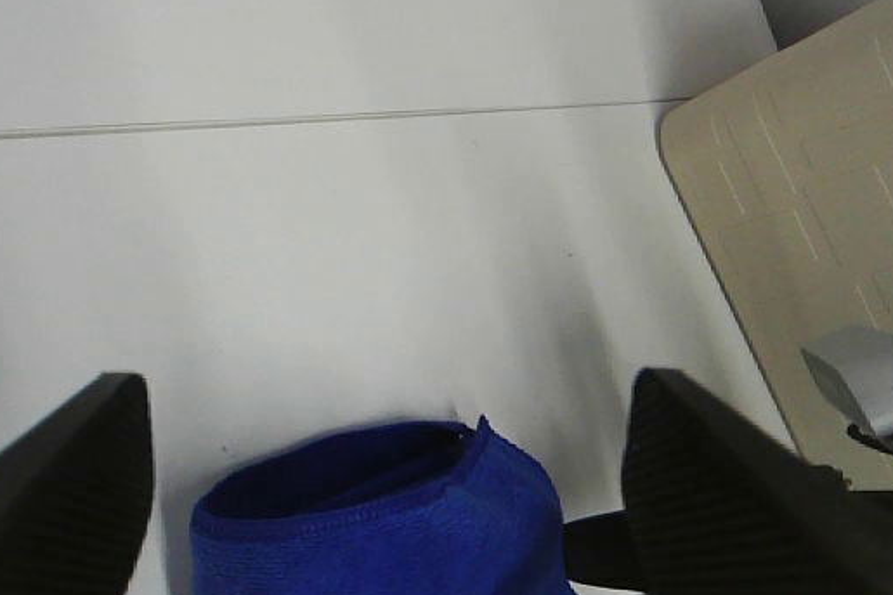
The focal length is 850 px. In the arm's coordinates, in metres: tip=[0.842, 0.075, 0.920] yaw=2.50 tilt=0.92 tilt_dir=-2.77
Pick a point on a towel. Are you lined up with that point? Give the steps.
Towel: pixel (377, 540)
Going straight down, the gripper lands at: (13, 495)
Offset right in the image ≈ 0.094 m
Offset up in the image ≈ -0.012 m
Image right, in the arm's axes = (cos(yaw), sin(yaw)) = (cos(2.50), sin(2.50)) = (-0.801, 0.598)
Image up, in the arm's axes = (-sin(yaw), cos(yaw)) = (-0.598, -0.801)
Move = offset right · image right + offset up · image up = 0.094 · (-0.801, 0.598) + (-0.012) · (-0.598, -0.801) = (-0.068, 0.066) m
Goal = tip + move = (0.842, 0.075) + (-0.068, 0.066) = (0.774, 0.141) m
Length of the move = √((-0.068)² + 0.066²) = 0.095 m
Lined up (within 0.02 m)? 0.095 ≥ 0.02, so no
